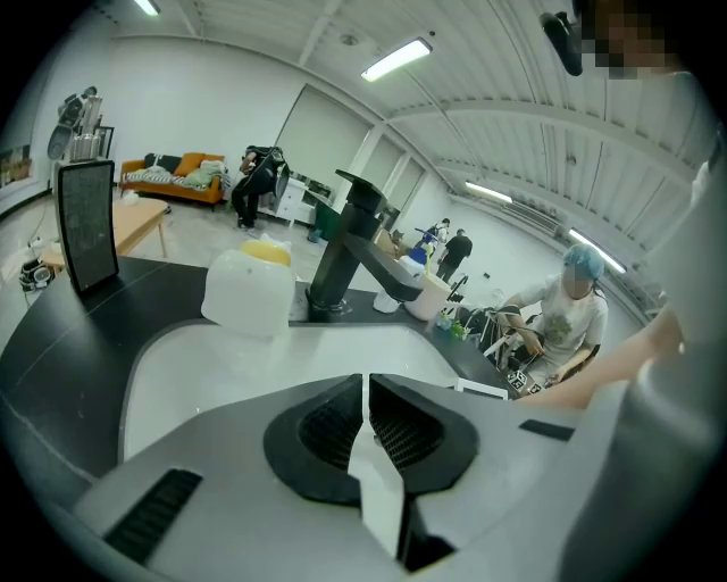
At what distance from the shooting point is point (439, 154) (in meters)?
3.214

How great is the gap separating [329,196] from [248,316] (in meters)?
3.909

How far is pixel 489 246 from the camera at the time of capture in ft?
11.907

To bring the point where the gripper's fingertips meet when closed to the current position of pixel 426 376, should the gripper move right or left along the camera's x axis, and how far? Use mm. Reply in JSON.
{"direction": "right", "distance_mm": 92}

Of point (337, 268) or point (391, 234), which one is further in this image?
point (391, 234)

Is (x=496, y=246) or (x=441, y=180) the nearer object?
(x=496, y=246)

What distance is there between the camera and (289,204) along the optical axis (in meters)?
2.533

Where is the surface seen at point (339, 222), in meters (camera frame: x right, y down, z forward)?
(-0.033, -0.089, 0.214)

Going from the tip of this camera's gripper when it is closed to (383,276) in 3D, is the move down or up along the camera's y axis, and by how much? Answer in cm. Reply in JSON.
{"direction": "up", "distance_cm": 6.5}

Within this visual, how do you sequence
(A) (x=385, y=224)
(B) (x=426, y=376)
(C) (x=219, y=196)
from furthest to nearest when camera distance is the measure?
(A) (x=385, y=224) → (C) (x=219, y=196) → (B) (x=426, y=376)

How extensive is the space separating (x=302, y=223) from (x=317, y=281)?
3481mm

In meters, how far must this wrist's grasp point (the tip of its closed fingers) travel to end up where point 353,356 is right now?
0.116

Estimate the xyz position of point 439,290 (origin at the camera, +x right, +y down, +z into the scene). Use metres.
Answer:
(0.162, 0.000, 0.351)

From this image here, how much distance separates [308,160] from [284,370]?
3.790 meters

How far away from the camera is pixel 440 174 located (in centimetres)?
376.9

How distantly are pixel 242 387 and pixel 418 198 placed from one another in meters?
5.000

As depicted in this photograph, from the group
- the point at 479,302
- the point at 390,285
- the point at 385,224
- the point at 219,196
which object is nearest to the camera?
the point at 390,285

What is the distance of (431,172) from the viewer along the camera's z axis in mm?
3810

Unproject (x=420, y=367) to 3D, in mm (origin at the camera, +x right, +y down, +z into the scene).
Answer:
(94, 128, 262)

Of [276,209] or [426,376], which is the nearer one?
[426,376]

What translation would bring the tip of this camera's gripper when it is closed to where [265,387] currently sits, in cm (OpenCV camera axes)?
(-9.7, 3.4, 2.0)

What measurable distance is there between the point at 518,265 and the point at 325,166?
4.670m

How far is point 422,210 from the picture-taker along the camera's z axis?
4411 mm

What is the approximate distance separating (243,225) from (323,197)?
1.917m

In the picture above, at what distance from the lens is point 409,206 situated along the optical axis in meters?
4.189

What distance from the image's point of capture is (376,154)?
3.155 m

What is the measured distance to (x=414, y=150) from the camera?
130.37 inches
